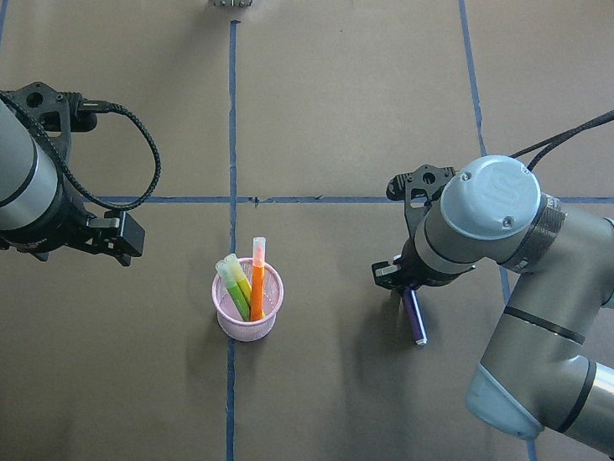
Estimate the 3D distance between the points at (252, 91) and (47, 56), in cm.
35.1
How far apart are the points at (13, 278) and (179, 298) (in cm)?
24.4
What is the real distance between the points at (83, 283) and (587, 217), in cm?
63.5
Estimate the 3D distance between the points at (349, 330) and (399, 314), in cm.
7.7
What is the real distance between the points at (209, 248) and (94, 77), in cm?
36.6
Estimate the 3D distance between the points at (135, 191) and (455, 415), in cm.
56.1
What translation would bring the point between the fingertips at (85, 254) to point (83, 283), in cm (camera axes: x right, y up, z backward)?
-6.3, -3.7, -21.7
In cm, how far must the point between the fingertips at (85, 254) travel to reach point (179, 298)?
23.0
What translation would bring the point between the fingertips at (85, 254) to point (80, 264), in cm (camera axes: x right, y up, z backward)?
-7.0, -0.9, -22.5
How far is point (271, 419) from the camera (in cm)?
78.4
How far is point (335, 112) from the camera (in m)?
0.956
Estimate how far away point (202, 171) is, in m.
0.914
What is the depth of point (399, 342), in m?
0.820
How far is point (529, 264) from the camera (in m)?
0.550
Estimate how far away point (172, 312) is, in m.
0.834
